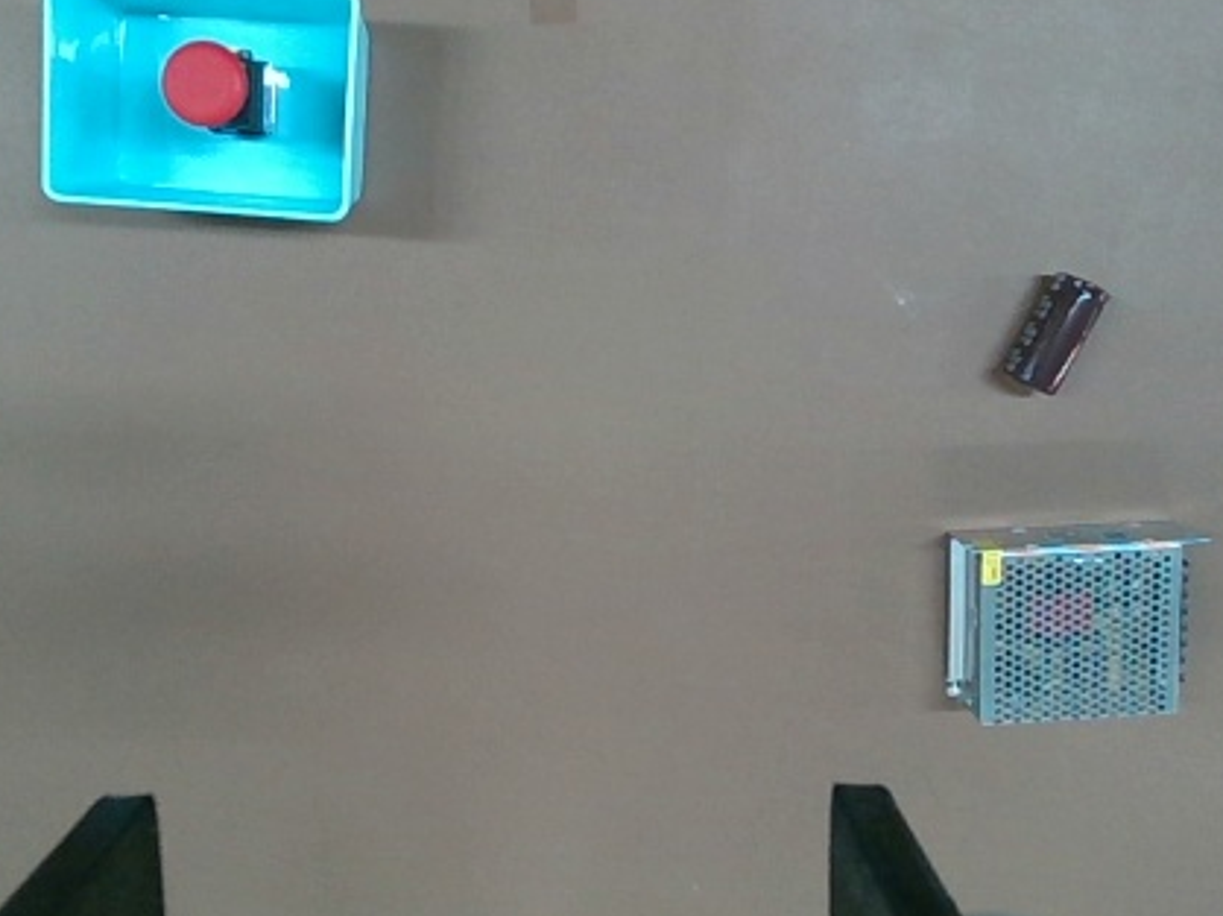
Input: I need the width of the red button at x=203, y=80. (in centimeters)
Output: 4.0
